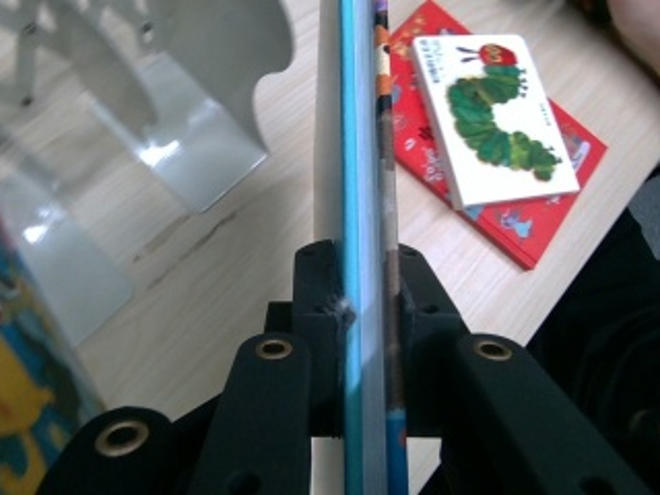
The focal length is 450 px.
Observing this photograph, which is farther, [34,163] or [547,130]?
[547,130]

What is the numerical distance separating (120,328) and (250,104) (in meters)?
0.200

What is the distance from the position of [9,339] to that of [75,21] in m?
0.186

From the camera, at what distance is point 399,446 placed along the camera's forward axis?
7.3 centimetres

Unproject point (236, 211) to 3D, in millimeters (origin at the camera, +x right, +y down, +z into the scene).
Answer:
(-79, -30, 374)

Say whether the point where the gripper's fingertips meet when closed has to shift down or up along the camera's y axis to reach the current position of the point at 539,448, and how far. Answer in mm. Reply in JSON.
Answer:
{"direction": "down", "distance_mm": 17}

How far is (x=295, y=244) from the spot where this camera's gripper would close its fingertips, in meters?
0.269

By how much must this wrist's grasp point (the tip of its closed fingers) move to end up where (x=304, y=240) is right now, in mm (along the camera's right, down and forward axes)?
(-29, -13, 269)

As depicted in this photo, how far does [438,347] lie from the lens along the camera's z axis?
7.9cm

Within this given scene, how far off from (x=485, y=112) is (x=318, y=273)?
0.395 meters

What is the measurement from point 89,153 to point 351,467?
14.40 inches

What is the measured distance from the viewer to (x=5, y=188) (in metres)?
0.332

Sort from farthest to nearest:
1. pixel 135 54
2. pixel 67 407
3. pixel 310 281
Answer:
pixel 135 54 > pixel 67 407 > pixel 310 281

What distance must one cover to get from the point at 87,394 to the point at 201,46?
26.8 centimetres

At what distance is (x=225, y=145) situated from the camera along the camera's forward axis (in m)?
0.385

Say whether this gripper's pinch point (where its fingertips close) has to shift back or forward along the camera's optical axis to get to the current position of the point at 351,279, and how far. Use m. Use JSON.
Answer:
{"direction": "back", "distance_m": 0.032}

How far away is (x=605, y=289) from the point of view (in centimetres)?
55.6

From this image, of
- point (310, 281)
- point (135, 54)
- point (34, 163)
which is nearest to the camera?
point (310, 281)

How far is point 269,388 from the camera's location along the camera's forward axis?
0.205 feet

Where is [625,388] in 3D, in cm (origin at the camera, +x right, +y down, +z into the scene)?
(30.5, 14.6, 46.9)

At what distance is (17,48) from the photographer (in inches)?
11.05

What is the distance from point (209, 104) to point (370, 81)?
13.07 inches

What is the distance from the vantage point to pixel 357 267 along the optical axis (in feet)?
0.268

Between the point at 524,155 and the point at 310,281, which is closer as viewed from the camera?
the point at 310,281

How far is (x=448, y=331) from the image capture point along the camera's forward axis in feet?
0.260

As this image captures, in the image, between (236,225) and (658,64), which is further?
(658,64)

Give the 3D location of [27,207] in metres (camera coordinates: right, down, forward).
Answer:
(-0.233, -0.031, 0.333)
